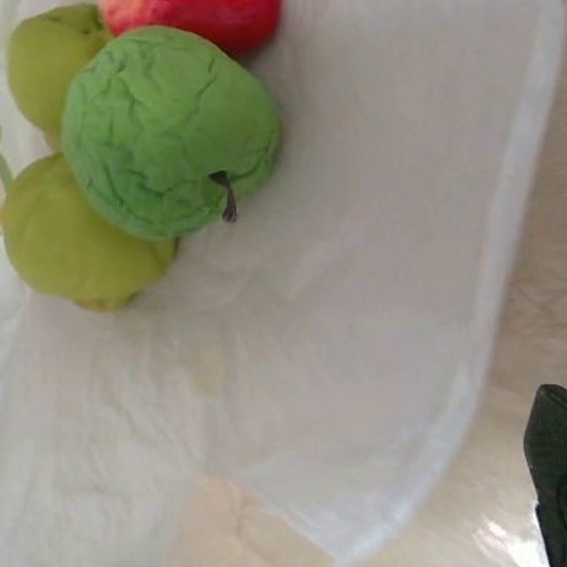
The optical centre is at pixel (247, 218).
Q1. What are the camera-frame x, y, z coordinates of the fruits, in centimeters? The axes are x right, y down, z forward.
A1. (-2.3, -2.7, 17.1)

